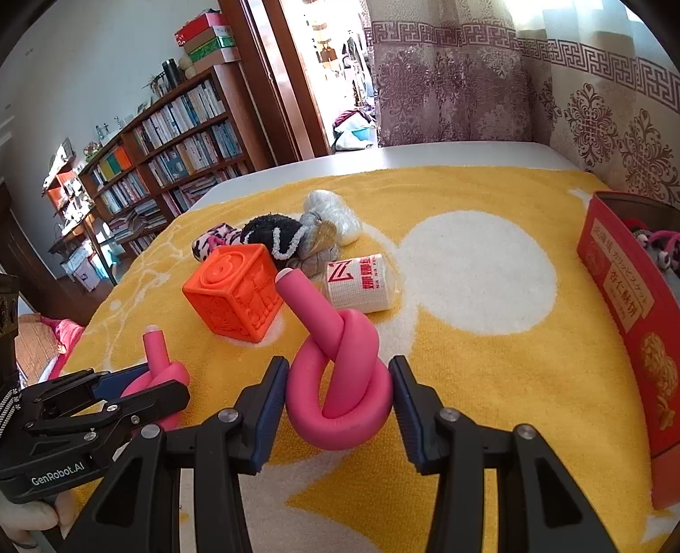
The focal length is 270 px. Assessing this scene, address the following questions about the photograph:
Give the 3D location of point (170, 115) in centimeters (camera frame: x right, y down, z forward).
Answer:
(-94.5, -92.4, 110.8)

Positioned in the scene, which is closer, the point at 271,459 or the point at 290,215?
the point at 271,459

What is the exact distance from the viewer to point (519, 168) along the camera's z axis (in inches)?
12.33

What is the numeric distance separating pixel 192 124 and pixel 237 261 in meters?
1.46

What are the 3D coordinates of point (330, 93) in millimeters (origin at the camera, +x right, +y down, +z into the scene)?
(-111, -2334, 2891)

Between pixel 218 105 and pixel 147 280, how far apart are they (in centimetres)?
119.5

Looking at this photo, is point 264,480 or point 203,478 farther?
point 264,480

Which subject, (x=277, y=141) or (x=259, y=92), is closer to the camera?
(x=259, y=92)

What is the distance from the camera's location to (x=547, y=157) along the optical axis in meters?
0.35

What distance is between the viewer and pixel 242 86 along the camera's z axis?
1087 mm

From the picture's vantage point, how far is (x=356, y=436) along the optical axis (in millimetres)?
89

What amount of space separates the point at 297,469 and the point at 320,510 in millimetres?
27

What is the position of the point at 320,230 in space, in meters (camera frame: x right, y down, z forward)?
(-0.014, -0.035, 0.204)

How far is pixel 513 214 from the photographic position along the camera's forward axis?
0.24 metres

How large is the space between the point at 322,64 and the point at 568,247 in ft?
12.84

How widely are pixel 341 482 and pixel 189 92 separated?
1.61 metres

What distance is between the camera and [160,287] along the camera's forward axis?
293mm

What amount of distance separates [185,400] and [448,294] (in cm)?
18.7

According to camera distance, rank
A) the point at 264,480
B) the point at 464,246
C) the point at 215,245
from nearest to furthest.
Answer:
the point at 264,480 → the point at 464,246 → the point at 215,245

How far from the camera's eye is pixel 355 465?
0.11 m

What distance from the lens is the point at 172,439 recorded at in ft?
0.21

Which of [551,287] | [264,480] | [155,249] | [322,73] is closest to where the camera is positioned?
[264,480]

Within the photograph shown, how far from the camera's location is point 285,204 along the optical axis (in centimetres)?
37.2
